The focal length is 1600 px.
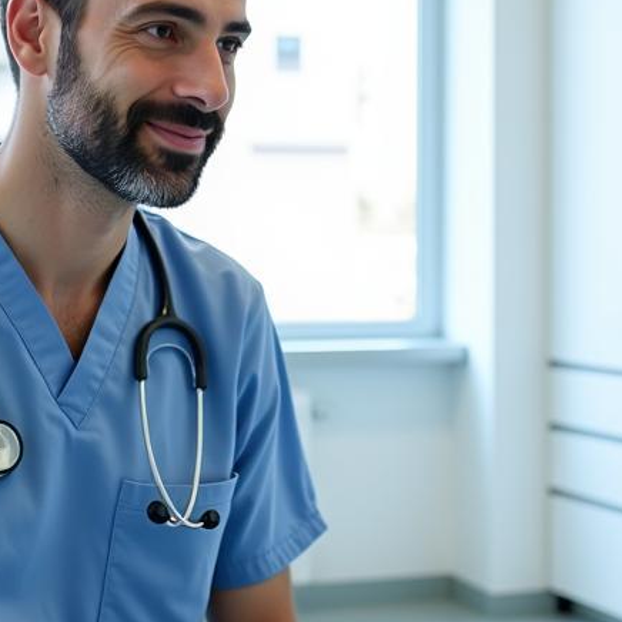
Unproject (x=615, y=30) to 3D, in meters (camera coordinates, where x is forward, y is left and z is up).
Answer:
(4.24, -0.82, 0.75)

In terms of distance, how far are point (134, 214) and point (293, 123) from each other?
10.7ft

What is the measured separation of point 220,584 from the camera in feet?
5.43

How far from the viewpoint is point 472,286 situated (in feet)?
15.4

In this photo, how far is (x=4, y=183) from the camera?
1.56 m

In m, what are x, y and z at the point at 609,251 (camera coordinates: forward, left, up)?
(4.30, -0.81, 0.16)

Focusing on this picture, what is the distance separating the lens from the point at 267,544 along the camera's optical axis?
164cm

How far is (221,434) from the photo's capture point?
160cm

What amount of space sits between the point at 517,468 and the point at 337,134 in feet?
3.84

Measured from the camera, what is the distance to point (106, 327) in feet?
5.04

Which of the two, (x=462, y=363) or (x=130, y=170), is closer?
(x=130, y=170)

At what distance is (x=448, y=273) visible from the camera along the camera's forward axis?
489cm

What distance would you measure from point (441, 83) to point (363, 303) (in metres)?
0.73

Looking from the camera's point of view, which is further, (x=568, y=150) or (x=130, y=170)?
(x=568, y=150)

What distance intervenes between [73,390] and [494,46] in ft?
10.6

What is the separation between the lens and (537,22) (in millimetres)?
4596

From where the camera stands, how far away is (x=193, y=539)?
153cm

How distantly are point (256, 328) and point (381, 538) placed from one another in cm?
318

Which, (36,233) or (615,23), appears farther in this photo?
(615,23)

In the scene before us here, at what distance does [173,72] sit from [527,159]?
313cm

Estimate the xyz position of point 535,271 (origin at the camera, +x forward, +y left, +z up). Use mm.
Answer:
(4630, -655, 114)
